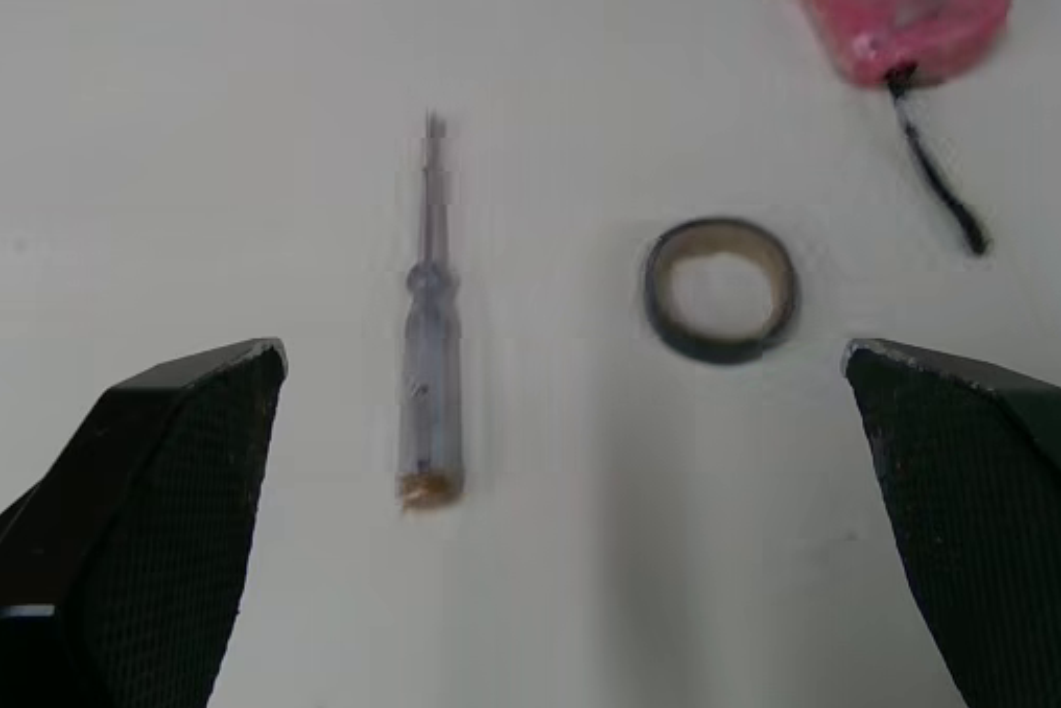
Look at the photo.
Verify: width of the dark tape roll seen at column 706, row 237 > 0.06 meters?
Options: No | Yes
No
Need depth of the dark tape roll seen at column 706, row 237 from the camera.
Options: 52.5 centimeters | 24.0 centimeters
24.0 centimeters
